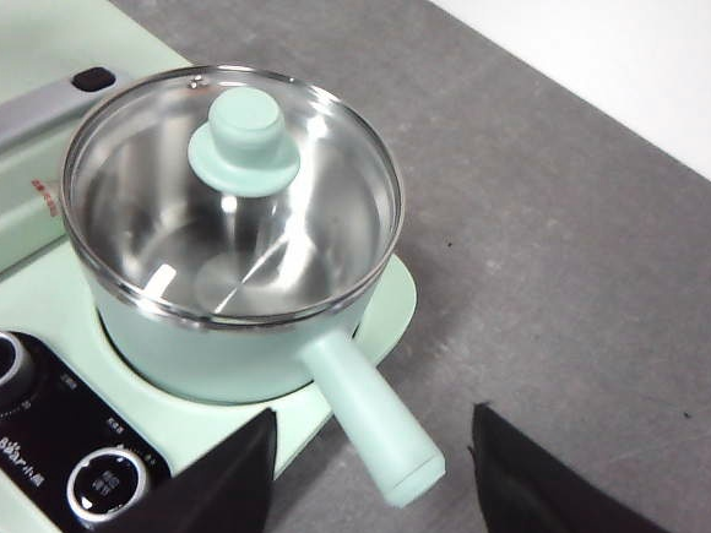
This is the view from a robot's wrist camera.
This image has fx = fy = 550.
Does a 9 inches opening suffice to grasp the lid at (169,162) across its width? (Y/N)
Y
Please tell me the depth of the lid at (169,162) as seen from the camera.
approximately 11.2 inches
